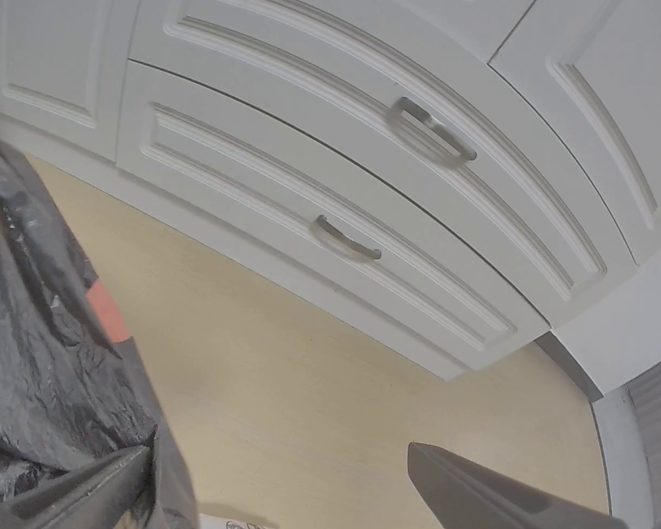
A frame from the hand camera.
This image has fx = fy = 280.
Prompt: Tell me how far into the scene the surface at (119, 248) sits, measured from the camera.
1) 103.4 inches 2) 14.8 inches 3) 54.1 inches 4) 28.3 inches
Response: 2

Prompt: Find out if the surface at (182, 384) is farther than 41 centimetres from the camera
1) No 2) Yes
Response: 1

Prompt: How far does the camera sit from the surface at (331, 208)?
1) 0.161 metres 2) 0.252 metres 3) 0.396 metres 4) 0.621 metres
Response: 3

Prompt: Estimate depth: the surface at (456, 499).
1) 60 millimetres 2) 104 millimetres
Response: 1

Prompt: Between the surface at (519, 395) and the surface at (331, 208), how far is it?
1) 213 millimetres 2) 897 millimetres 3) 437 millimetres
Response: 2

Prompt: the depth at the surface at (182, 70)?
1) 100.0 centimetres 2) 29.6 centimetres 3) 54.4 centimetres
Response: 2

